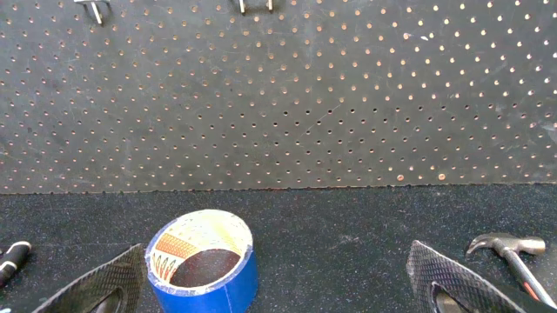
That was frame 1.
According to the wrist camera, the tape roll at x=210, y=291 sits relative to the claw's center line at 109 mm down.
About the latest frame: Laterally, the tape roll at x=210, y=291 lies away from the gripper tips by 50 mm left.
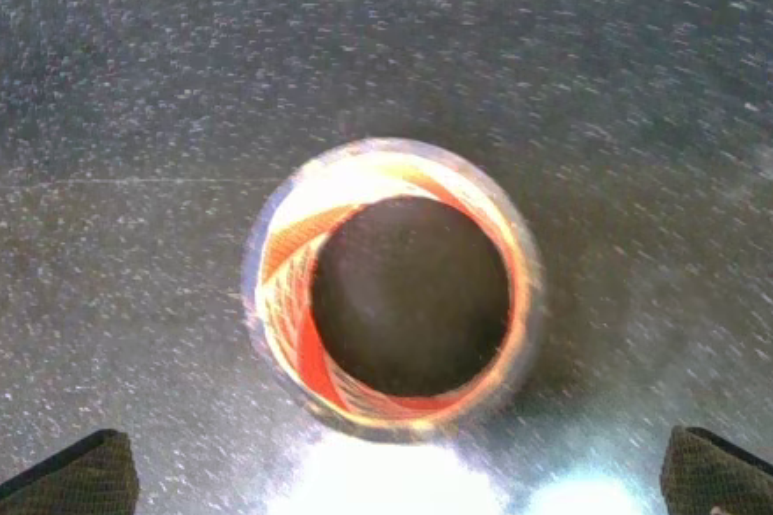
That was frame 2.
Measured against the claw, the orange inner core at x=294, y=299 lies left.
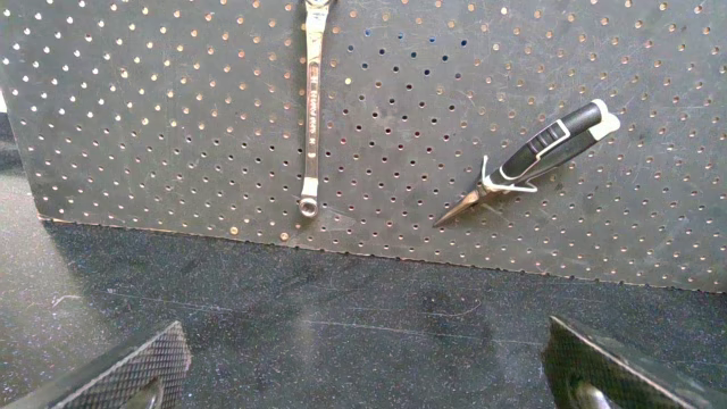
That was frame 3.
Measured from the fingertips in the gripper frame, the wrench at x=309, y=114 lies 56 mm left, 3 mm up and 245 mm forward.
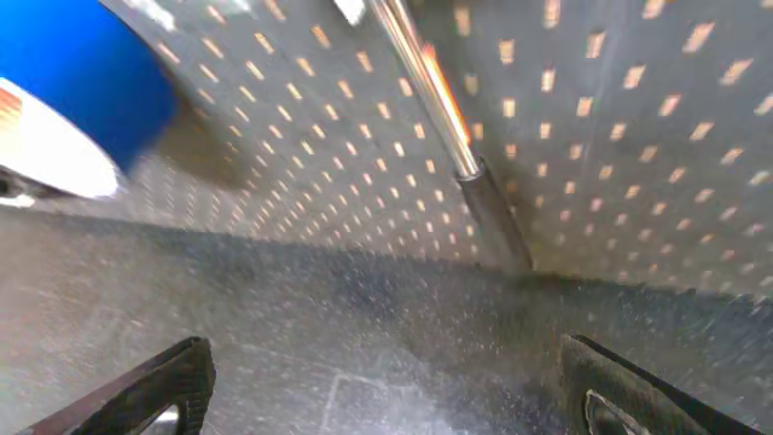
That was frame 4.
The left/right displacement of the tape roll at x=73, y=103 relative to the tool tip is 119 mm left.
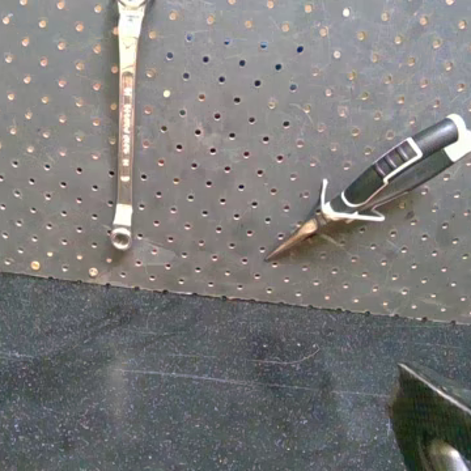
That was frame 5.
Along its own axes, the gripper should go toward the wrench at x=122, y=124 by 56 mm left and 8 mm up.
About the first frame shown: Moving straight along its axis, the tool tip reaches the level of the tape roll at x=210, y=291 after 62 mm.
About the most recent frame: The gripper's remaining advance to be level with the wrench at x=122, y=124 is 245 mm.
